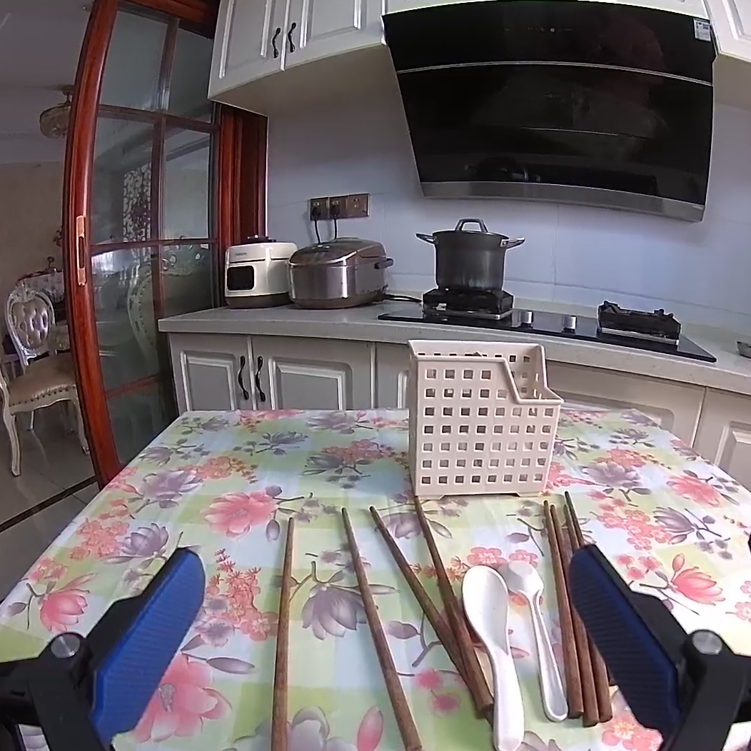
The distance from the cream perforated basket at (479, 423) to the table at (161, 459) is 40 cm.
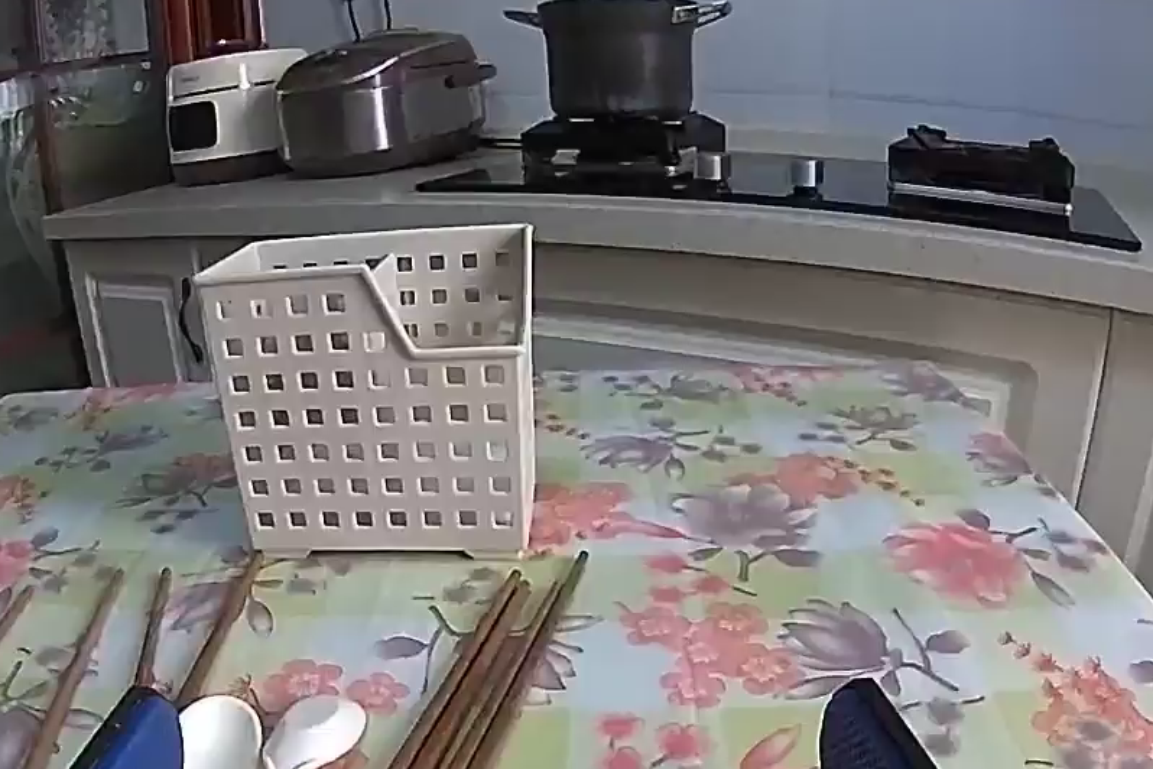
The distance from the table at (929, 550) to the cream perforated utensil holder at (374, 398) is 28 cm.
